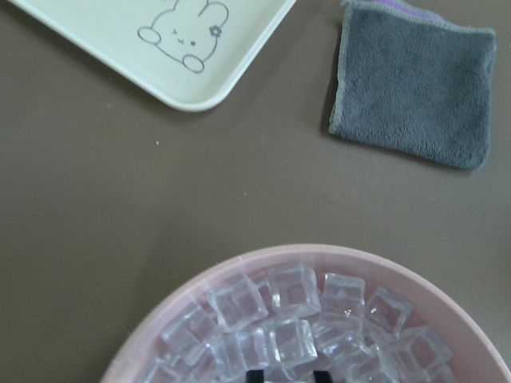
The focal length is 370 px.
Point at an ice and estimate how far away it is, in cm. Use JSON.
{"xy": [295, 297], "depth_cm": 19.3}
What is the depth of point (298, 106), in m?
0.29
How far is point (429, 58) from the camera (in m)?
0.30
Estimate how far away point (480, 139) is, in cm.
28.0
